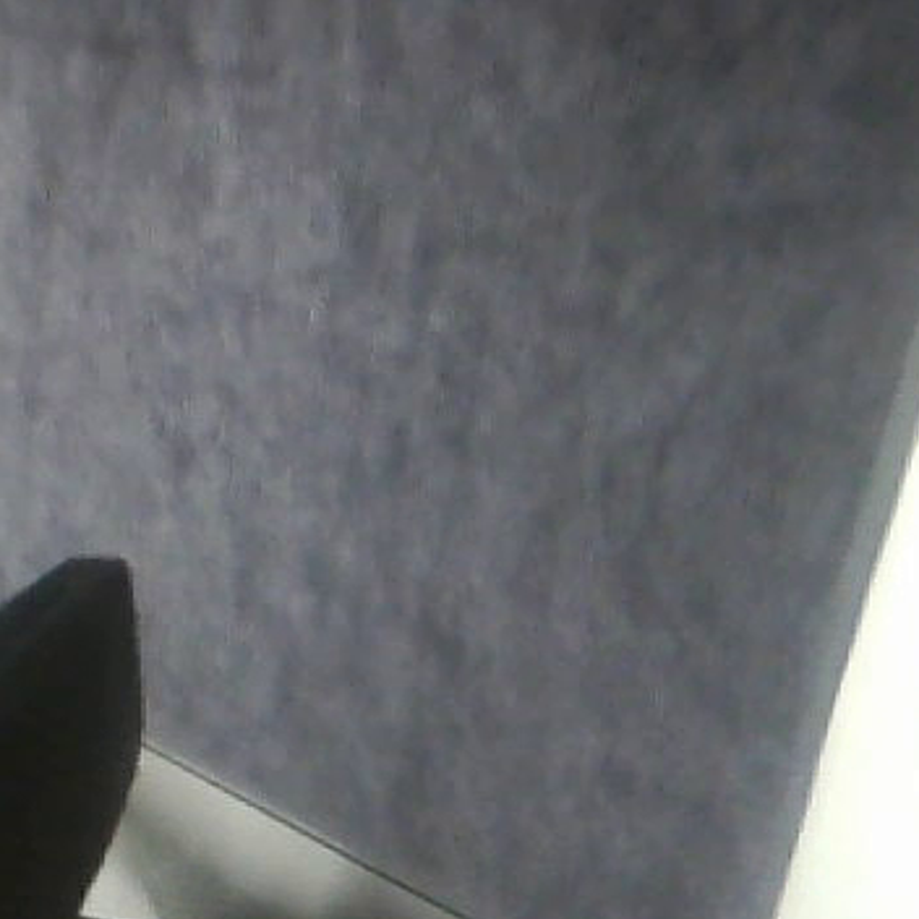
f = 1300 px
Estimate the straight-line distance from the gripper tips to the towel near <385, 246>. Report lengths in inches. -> 7.1 in
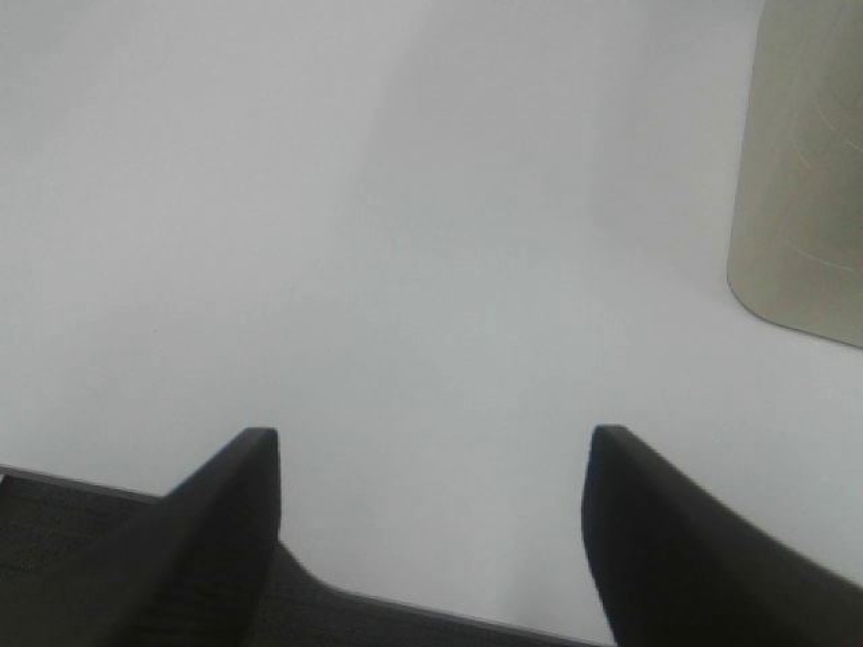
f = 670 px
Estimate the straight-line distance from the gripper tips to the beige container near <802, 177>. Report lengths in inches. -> 10.8 in
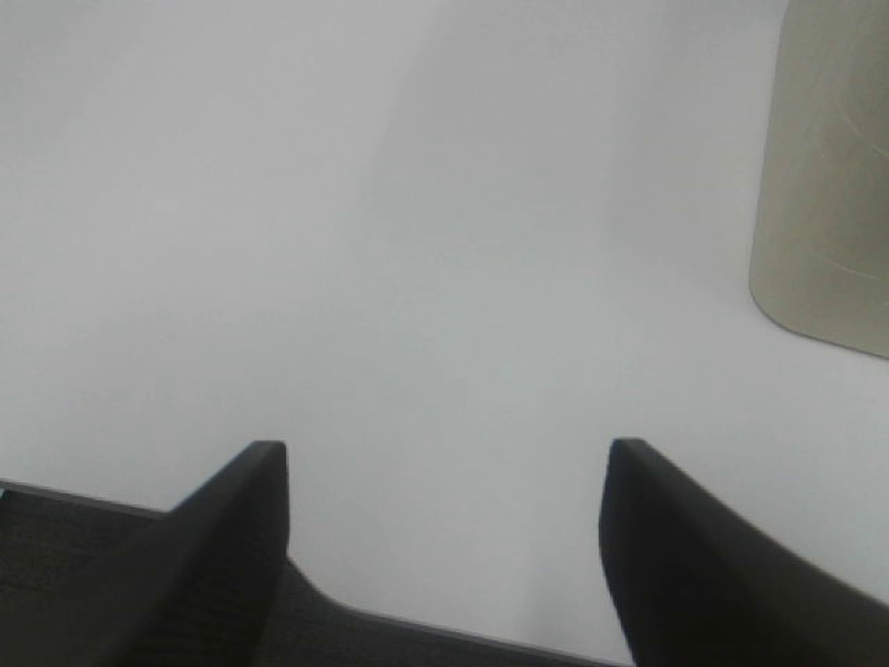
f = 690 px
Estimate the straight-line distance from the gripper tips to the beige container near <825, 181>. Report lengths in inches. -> 10.9 in
